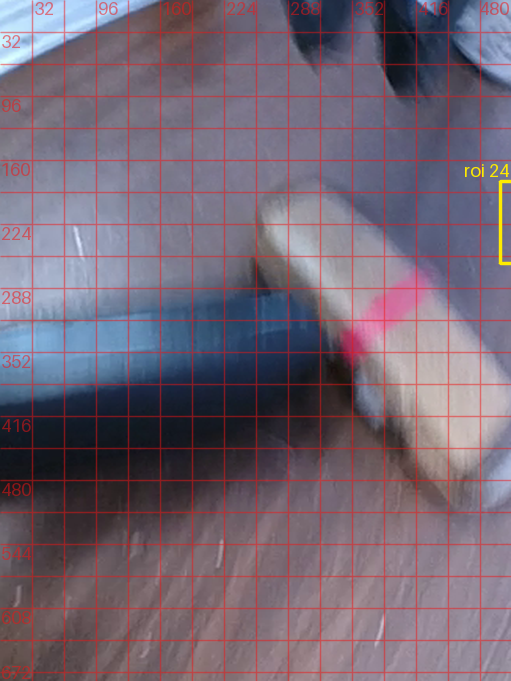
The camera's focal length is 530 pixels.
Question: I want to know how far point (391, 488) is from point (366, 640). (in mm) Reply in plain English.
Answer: It comes to 63 millimetres.

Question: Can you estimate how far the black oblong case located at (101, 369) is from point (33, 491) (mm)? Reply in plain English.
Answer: 67 millimetres or so.

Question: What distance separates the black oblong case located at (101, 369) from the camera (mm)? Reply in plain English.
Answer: 137 millimetres, roughly.

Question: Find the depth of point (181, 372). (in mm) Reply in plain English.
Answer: Somewhere near 148 millimetres.

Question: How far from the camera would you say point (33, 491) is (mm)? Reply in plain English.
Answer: About 170 millimetres from the camera.

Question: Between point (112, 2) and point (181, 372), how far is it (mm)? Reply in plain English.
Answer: Estimated: 305 millimetres.

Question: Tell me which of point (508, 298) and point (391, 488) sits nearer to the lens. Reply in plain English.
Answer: Point (391, 488) is closer to the camera.

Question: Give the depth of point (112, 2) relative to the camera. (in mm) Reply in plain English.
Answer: Somewhere near 312 millimetres.

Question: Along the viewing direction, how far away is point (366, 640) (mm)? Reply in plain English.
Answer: 179 millimetres from the camera.

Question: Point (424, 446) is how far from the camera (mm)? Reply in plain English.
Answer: About 198 millimetres.

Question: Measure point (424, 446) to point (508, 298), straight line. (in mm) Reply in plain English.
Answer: About 135 millimetres.

